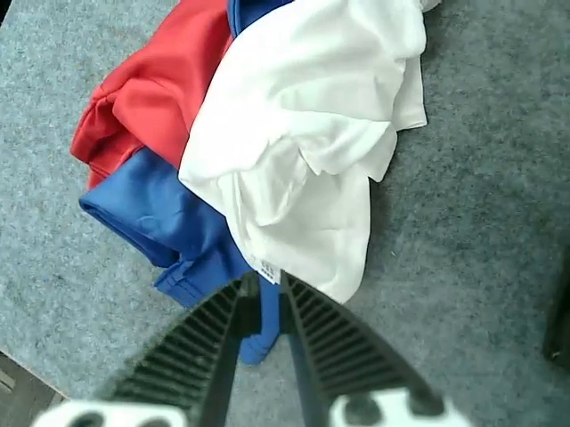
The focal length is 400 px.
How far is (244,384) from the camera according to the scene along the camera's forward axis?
29.4 cm

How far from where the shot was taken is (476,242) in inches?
10.78

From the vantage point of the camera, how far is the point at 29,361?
325 millimetres

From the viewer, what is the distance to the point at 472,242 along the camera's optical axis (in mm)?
274

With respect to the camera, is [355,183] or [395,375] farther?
[355,183]

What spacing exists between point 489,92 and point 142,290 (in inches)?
11.44

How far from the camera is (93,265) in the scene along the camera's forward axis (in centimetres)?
32.1

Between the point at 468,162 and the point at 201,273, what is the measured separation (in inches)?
8.09

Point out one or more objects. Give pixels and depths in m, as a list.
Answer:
- red shirt (151, 89): 0.249 m
- blue shirt (151, 213): 0.248 m

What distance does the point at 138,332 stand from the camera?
1.023ft

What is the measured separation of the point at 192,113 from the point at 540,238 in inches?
9.38

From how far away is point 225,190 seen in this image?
208 mm

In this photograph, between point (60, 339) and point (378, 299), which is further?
point (60, 339)

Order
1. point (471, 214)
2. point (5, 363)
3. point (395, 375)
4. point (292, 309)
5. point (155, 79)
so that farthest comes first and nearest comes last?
point (5, 363) > point (471, 214) > point (155, 79) > point (292, 309) > point (395, 375)

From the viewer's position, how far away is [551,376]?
26.1cm

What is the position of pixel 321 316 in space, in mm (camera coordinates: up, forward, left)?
(-27, 107, -10)

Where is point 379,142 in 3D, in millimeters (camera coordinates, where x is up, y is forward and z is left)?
(45, 254, -61)
